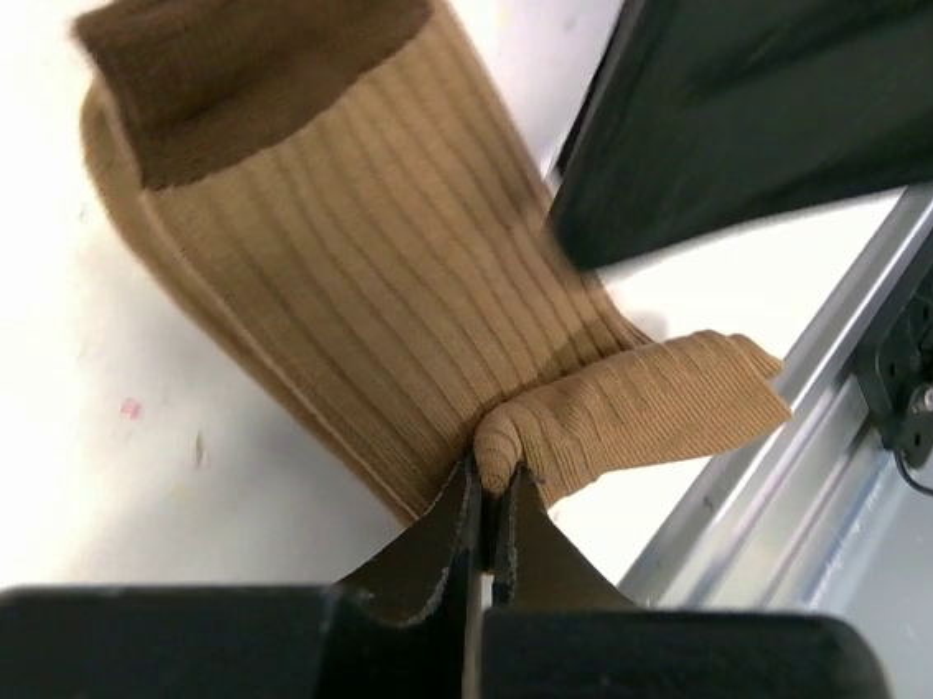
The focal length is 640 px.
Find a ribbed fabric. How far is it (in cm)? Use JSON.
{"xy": [338, 210], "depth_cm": 13.0}
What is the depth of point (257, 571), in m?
0.14
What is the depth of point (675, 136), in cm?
9.5
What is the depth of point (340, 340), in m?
0.13
